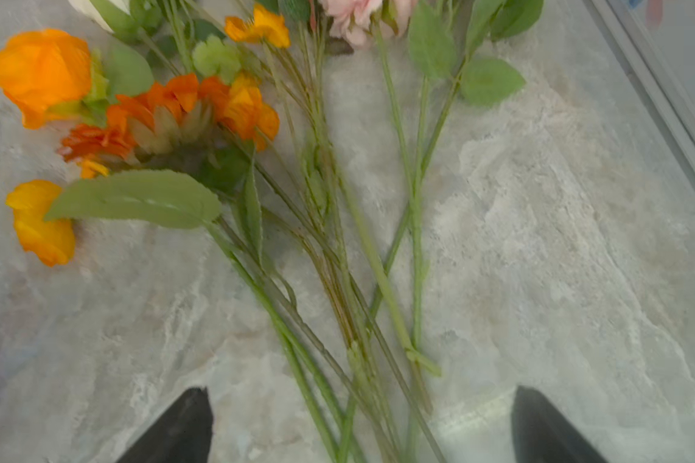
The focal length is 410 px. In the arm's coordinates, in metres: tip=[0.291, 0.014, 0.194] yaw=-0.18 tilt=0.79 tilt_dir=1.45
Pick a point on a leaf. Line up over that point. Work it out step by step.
Leaf: pixel (167, 198)
Going straight down, the gripper lands at: (372, 353)
Error right in the picture ~ -0.109 m
Error up in the picture ~ 0.078 m
Picture right, in the arm's axes = (cos(yaw), sin(yaw)) = (cos(-0.18), sin(-0.18)) = (0.984, -0.179)
Picture up, in the arm's axes = (-sin(yaw), cos(yaw)) = (0.179, 0.984)
Move = error right * picture right + error up * picture up = -0.109 * (0.984, -0.179) + 0.078 * (0.179, 0.984) = (-0.093, 0.096) m
New position = tip + move = (0.291, 0.014) + (-0.093, 0.096) = (0.198, 0.110) m
Length of the move = sqrt((-0.093)**2 + 0.096**2) = 0.134 m
Lined up before moving (within 0.02 m)? 0.134 >= 0.02, so no
